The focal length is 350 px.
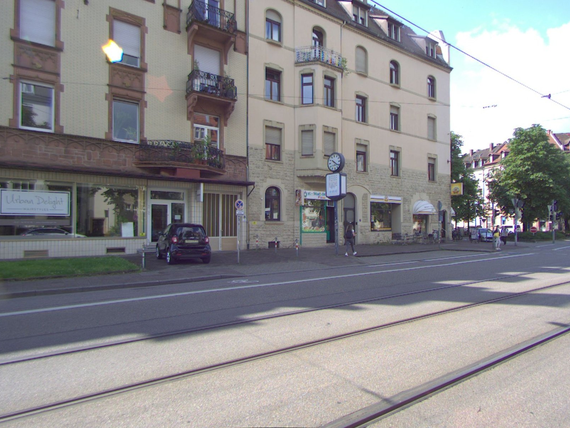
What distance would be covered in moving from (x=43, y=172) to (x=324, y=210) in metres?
16.7

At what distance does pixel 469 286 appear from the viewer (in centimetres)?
840

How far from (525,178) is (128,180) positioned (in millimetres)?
43988

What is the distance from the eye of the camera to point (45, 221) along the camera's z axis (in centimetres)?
1438

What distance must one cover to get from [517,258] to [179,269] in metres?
15.0

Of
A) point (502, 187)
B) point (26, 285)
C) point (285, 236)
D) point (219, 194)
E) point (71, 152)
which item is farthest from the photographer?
point (502, 187)

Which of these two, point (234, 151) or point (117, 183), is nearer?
point (117, 183)

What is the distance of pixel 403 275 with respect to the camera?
10662 mm

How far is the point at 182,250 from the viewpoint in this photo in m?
13.3

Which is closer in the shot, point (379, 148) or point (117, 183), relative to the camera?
point (117, 183)

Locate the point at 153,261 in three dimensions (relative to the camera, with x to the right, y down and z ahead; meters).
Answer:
(-5.02, 1.74, 13.29)

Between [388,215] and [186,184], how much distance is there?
16137 mm

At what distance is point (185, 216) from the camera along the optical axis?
18.5 meters

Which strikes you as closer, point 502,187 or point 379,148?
point 379,148

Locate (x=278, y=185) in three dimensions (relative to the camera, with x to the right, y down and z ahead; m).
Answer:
(-0.43, -1.65, 21.36)

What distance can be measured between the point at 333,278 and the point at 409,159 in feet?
70.8

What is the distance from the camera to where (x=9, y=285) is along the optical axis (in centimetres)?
850

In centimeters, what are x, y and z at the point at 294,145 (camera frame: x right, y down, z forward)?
(59, -410, 2193)

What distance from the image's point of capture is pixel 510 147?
43253 millimetres

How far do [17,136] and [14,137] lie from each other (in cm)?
13

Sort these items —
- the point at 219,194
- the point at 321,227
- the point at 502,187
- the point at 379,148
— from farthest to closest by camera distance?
the point at 502,187
the point at 379,148
the point at 321,227
the point at 219,194

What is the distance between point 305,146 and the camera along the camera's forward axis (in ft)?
71.9

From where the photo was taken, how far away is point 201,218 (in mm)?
18710
